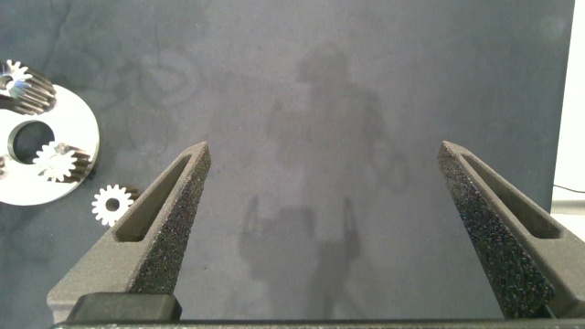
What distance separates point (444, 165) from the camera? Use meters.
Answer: 0.12 m
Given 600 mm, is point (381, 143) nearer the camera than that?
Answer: yep
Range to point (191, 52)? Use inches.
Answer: 14 in
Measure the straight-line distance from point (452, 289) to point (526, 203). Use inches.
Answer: 12 in
